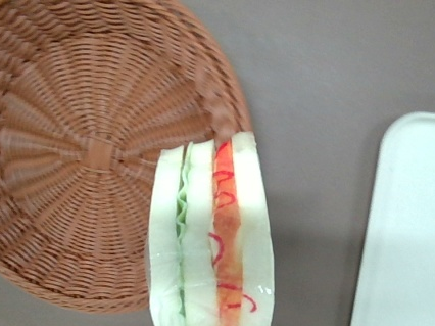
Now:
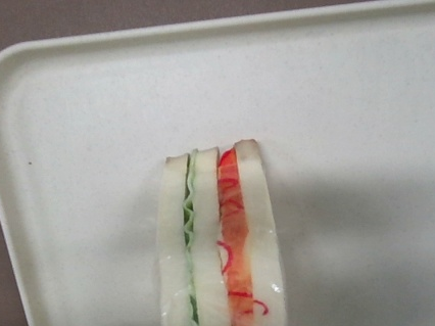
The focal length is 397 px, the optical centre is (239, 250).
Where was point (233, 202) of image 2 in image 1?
moved
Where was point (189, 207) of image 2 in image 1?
moved
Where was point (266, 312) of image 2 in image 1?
moved
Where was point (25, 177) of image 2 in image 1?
[385, 174]
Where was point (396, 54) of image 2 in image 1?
out of view
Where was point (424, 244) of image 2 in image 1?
out of view
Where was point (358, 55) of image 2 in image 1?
out of view
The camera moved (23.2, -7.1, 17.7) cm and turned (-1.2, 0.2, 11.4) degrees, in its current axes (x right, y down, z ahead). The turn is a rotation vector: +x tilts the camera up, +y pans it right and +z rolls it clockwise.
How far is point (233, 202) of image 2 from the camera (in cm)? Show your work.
Same point in image 1: it moved, so can't triangulate
Estimated depth ~ 17.2 cm
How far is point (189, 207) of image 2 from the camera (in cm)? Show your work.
Same point in image 1: it moved, so can't triangulate
Estimated depth ~ 17.5 cm
